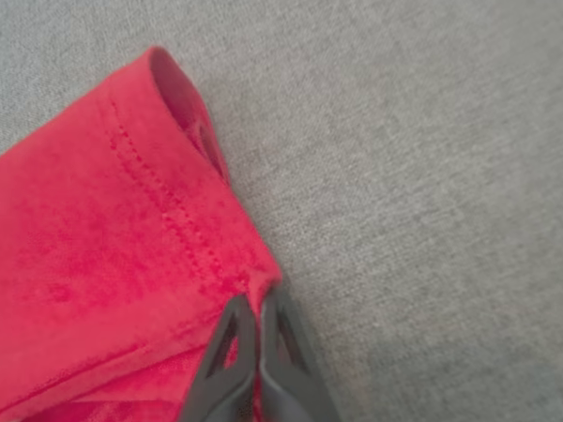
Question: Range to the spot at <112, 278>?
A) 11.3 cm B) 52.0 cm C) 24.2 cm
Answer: A

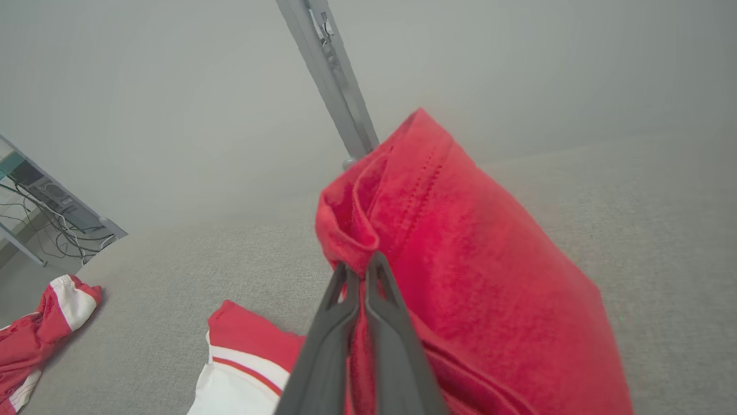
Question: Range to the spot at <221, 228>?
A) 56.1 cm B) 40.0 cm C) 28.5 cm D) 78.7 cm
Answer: B

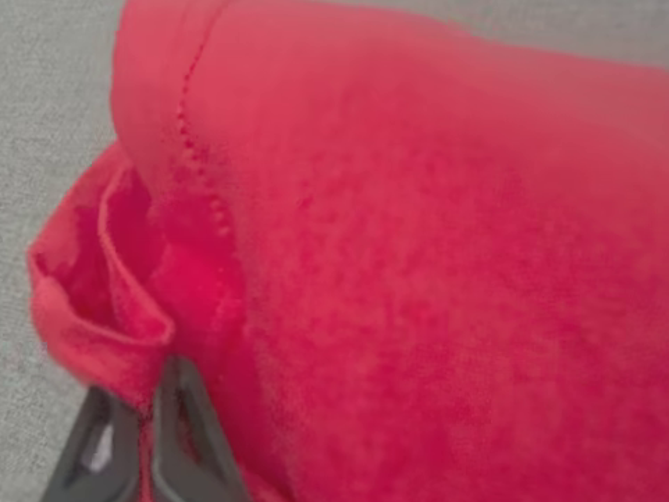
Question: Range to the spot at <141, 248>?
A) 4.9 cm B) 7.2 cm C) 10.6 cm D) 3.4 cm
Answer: C

